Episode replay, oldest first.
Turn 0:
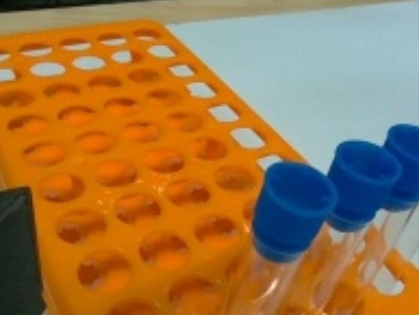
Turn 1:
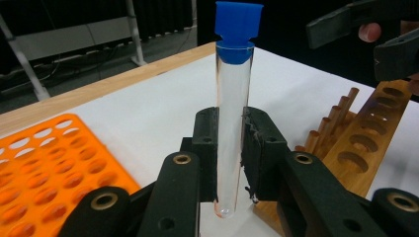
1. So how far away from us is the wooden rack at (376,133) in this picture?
The wooden rack at (376,133) lies at roughly 20.6 cm from the camera.
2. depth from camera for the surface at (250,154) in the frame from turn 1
The camera is separated from the surface at (250,154) in the frame from turn 1 by 8.5 cm.
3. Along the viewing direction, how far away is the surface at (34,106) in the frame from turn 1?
In camera coordinates, the surface at (34,106) in the frame from turn 1 has a depth of 39.0 cm.
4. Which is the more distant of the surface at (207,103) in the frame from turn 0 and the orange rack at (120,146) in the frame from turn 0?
Comparing the surface at (207,103) in the frame from turn 0 with the orange rack at (120,146) in the frame from turn 0, the object at greater depth is the surface at (207,103) in the frame from turn 0.
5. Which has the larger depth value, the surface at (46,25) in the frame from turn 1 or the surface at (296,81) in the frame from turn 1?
Comparing the surface at (296,81) in the frame from turn 1 and the surface at (46,25) in the frame from turn 1, the more distant object is the surface at (46,25) in the frame from turn 1.
